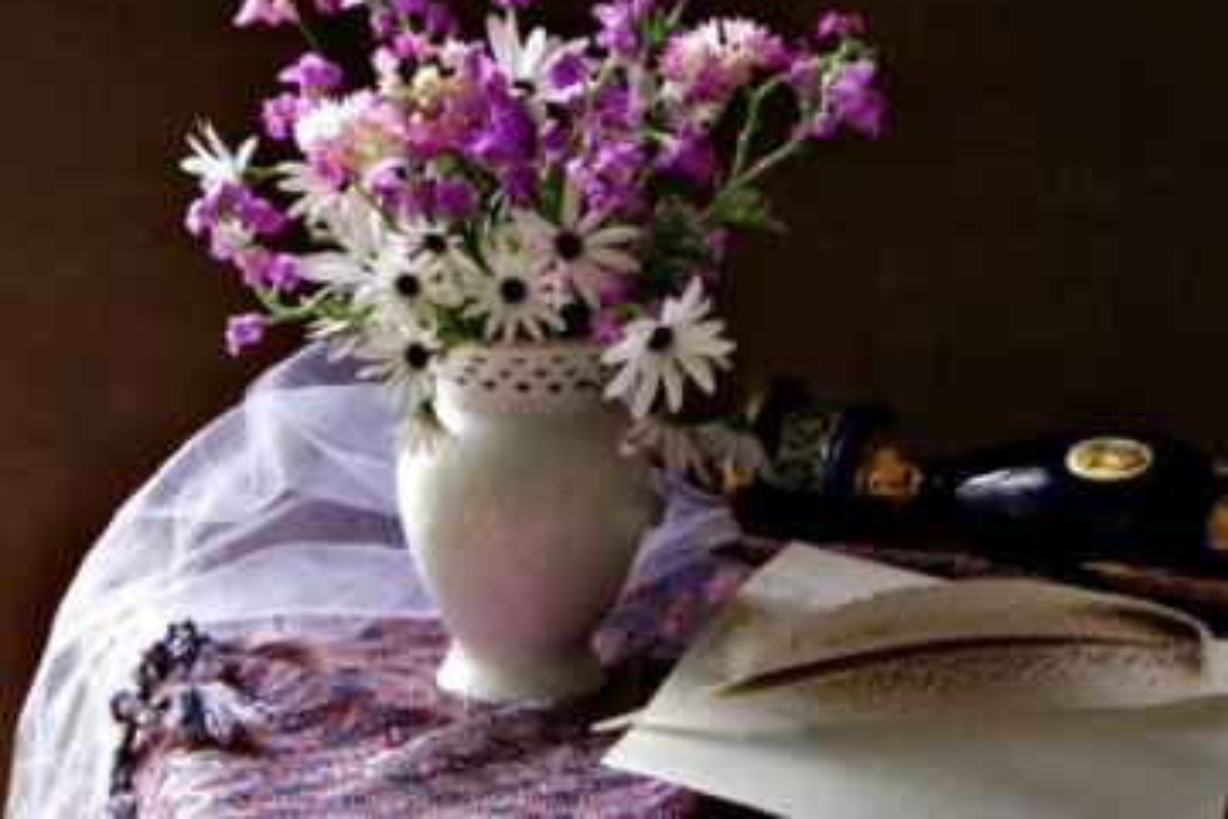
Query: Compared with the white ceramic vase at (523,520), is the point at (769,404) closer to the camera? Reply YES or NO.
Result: NO
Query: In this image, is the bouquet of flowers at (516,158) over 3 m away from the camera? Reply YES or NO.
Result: NO
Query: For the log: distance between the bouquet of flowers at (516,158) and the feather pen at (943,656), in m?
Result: 0.28 m
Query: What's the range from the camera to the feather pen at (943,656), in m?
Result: 1.25 m
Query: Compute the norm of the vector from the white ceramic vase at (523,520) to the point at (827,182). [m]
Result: 0.56 m
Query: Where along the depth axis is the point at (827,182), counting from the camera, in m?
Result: 1.76 m
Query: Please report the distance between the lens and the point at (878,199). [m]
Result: 1.76 m
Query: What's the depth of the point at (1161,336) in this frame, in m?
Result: 1.76 m
